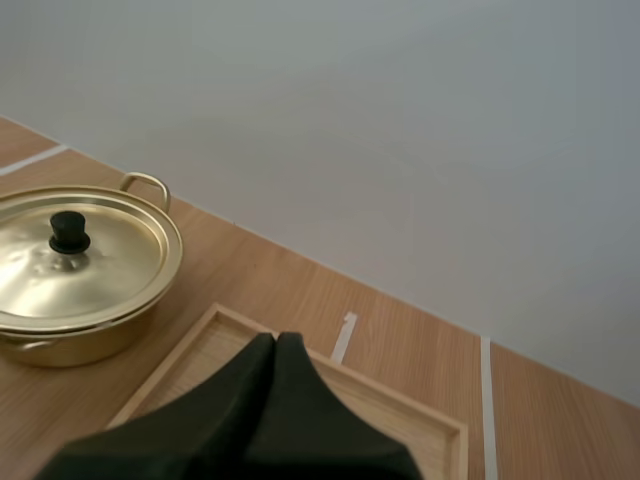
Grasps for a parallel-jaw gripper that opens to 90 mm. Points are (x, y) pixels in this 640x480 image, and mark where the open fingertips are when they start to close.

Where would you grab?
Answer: [[33, 228], [102, 250]]

